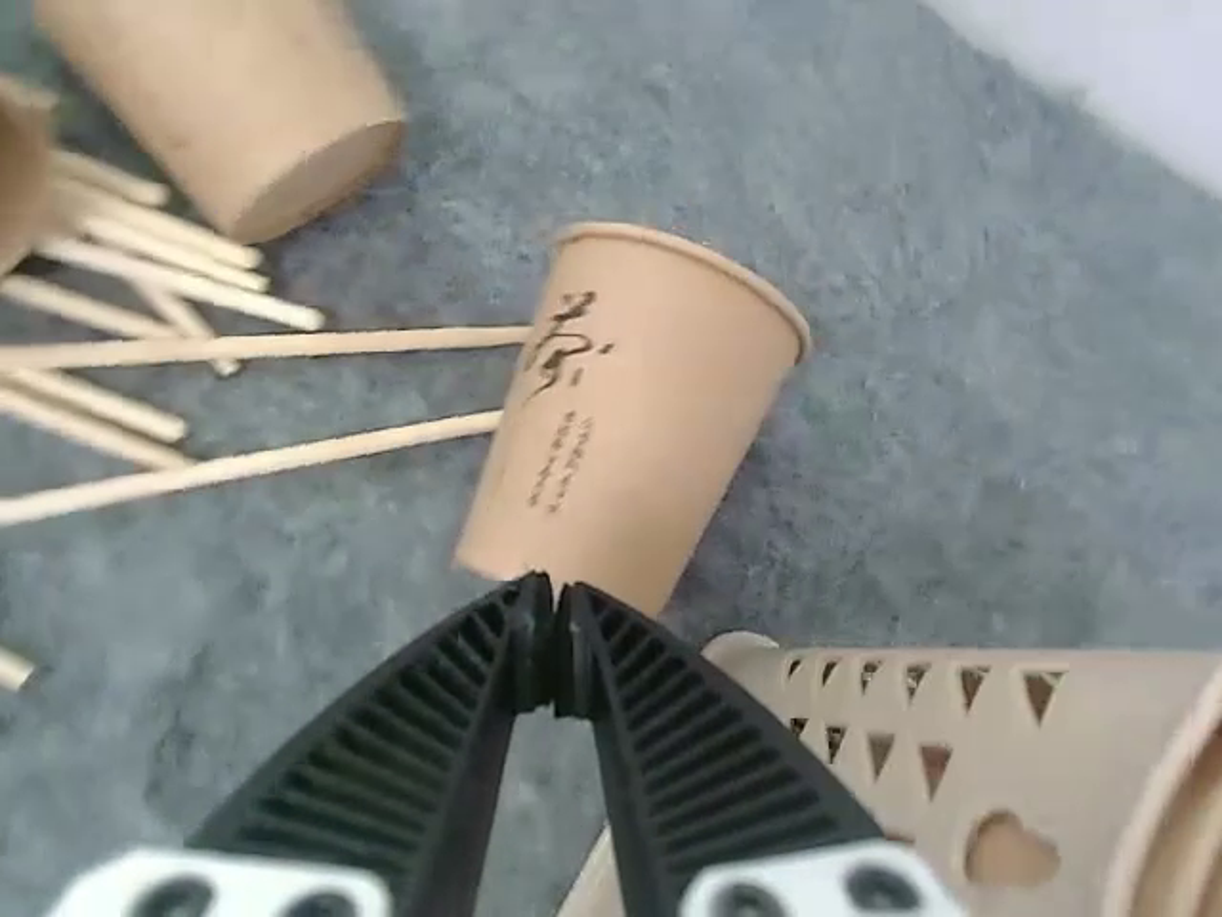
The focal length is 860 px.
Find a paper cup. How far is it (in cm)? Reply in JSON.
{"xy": [631, 409], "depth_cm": 19.6}
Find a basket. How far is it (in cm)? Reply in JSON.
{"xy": [917, 734], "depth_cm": 15.2}
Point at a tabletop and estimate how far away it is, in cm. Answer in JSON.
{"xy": [993, 383], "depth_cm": 31.1}
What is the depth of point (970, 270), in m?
0.32
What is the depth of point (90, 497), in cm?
20.1
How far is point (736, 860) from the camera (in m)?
0.08
